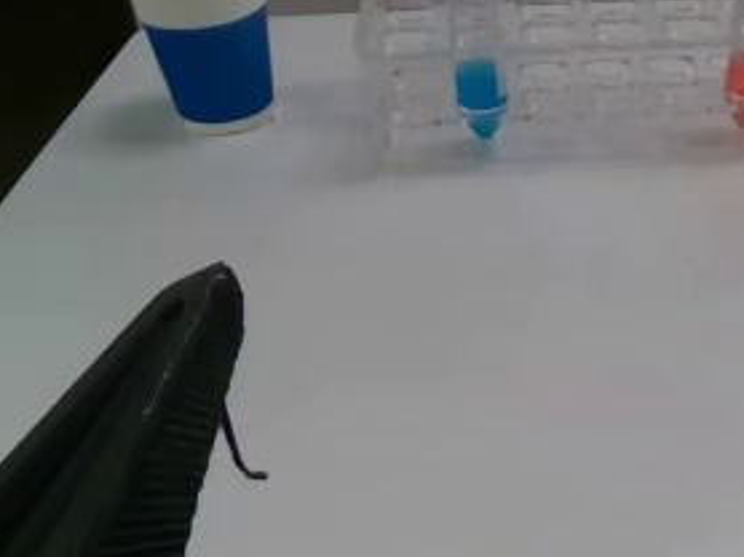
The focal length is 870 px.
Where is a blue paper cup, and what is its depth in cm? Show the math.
Position in the image: (223, 92)
Endpoints: (150, 43), (267, 35)
Apparent size = √((267 − 150)² + (43 − 35)²) = 117 px
True size ≈ 6.5 cm
Depth = focal length × true size / apparent size = 870 × 6.5 / 117 = 48.3 cm
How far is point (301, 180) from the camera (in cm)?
47.3
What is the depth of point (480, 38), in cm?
45.3
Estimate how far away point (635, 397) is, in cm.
34.2
